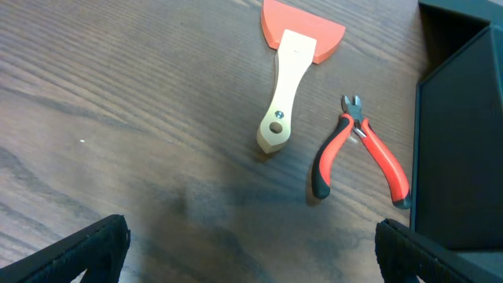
<question>Relative to the gripper's current aim, how far over and up or down is the cream handle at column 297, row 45, in cm?</question>
<answer>Right 4.2 cm; up 4.8 cm.</answer>
<question>With 8 cm more along my pointing direction, would I still be short of the cream handle?</question>
<answer>Yep.</answer>
